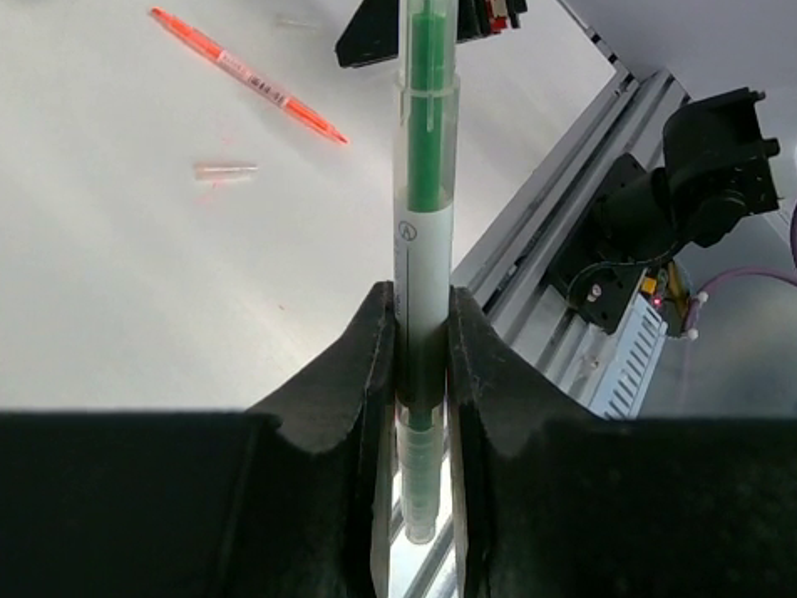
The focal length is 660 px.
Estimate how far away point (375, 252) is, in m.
0.402
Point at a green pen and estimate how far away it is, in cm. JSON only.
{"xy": [424, 180], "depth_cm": 10.6}
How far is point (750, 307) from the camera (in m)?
0.638
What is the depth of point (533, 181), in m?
0.534
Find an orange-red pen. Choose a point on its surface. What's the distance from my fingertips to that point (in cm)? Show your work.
Where the fingertips would meet: at (427, 305), depth: about 14.9 cm
Orange-red pen: at (201, 42), depth: about 39.1 cm
Forward = object depth - fingertip depth = 39.1 - 14.9 = 24.2 cm
Right of the fingertips: about -13.9 cm
Down from the fingertips: about -12.6 cm
Total distance = sqrt(forward^2 + right^2 + down^2) = sqrt(24.2^2 + (-13.9)^2 + (-12.6)^2) = 30.6 cm
